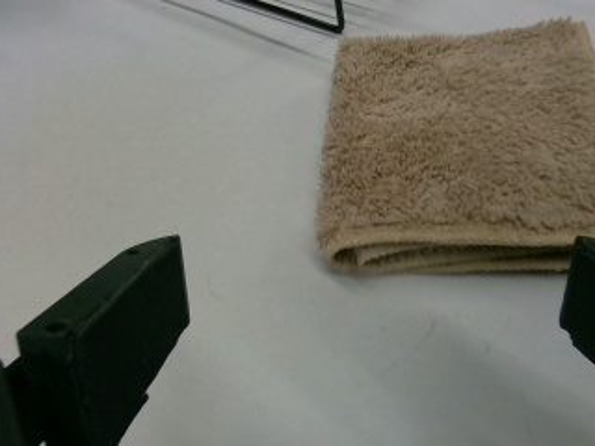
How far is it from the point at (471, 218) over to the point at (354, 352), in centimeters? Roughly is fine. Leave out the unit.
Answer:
6
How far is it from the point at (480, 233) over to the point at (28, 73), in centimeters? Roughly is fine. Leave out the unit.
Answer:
31
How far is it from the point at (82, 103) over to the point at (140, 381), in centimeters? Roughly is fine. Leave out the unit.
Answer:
23
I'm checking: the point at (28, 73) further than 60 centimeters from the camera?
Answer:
No
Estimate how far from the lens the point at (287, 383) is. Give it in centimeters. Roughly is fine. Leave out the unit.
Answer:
13
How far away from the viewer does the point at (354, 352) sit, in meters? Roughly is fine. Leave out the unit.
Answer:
0.14
